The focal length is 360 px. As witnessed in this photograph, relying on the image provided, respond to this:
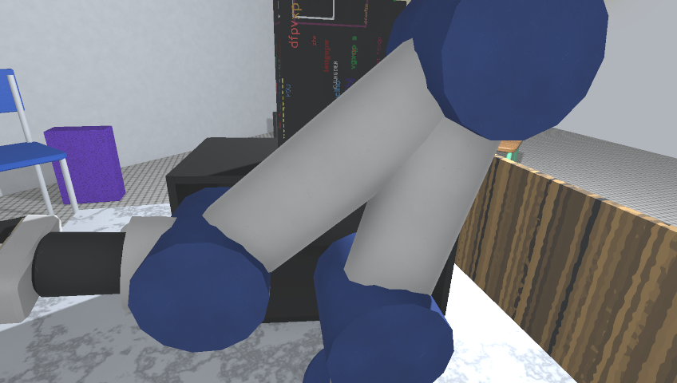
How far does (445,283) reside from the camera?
51.8 cm

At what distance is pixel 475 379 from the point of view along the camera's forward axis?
17.13 inches

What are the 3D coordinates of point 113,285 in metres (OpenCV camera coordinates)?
(-0.186, 0.078, 0.294)

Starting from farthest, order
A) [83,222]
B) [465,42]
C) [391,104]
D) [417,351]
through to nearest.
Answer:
[83,222] > [417,351] > [391,104] > [465,42]

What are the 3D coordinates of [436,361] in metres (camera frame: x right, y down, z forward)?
(0.084, 0.146, 0.305)

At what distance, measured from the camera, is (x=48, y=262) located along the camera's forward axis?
0.275 metres

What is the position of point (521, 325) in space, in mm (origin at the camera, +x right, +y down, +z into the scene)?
(438, 320, 849)

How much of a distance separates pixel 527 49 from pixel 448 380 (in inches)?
15.11

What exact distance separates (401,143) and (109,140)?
2.558 m

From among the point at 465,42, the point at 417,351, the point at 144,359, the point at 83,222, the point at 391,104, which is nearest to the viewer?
the point at 465,42

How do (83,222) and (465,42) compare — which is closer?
(465,42)

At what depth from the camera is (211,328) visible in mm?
300

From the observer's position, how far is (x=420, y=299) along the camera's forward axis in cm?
28.9

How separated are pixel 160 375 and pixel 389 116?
1.347 feet

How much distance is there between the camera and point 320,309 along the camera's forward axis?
33.7 centimetres

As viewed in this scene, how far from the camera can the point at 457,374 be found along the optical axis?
441 mm

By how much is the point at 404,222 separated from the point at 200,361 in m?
0.341

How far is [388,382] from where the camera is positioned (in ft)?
1.001

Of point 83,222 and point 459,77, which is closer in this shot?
point 459,77

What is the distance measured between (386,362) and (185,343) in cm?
17.1

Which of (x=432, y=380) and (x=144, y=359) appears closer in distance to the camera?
(x=432, y=380)

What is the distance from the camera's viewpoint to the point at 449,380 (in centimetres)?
43.3

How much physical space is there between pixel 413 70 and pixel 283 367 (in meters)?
0.381
